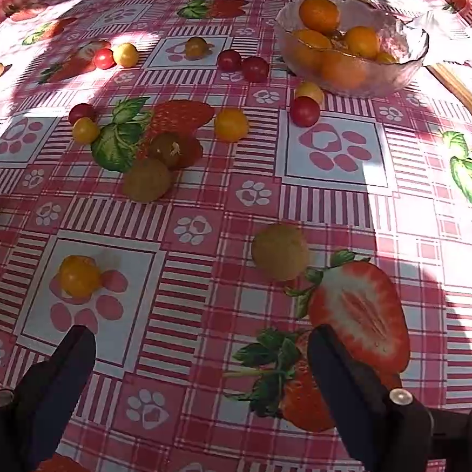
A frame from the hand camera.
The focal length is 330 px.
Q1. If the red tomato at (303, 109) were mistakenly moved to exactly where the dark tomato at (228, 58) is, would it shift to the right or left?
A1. left

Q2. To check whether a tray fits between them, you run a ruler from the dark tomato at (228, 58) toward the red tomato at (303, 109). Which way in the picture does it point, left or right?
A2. right

